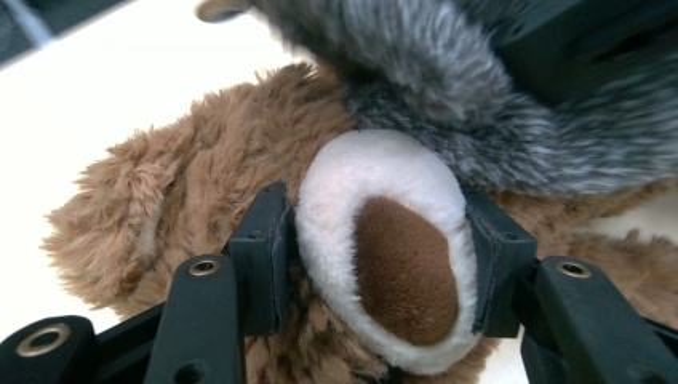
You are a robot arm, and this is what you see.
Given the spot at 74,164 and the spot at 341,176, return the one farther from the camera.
I'd go with the spot at 74,164.
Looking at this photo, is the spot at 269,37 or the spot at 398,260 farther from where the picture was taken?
The spot at 269,37 is deeper.
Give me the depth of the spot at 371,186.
It's roughly 89 mm from the lens.
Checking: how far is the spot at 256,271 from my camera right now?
Its depth is about 75 mm.
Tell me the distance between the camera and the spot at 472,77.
Approximately 87 mm.
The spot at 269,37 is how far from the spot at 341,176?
Looks like 245 mm.
